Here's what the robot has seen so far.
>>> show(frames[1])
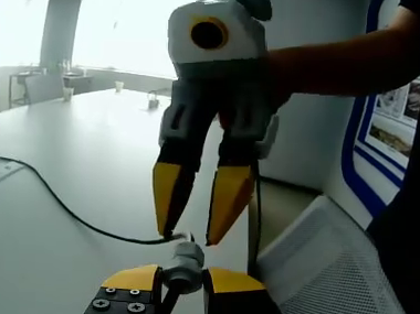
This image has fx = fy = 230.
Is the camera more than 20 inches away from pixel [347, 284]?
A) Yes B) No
B)
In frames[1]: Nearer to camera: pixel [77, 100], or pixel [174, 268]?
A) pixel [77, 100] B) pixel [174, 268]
B)
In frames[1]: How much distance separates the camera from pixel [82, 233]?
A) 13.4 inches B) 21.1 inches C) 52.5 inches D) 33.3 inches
A)
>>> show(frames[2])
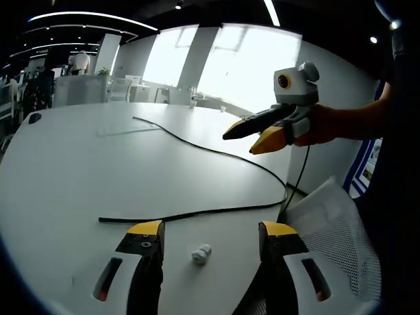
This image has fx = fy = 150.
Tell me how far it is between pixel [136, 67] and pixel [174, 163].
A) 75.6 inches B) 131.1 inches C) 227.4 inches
C)
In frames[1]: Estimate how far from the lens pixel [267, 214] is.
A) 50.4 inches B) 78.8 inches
B)
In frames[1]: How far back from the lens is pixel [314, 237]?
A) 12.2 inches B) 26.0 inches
A)
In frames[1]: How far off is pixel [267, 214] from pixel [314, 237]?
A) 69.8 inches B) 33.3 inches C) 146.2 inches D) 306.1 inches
A)
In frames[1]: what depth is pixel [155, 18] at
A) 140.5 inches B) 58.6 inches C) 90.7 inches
C)
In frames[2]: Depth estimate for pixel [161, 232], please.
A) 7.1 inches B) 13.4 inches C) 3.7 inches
C)
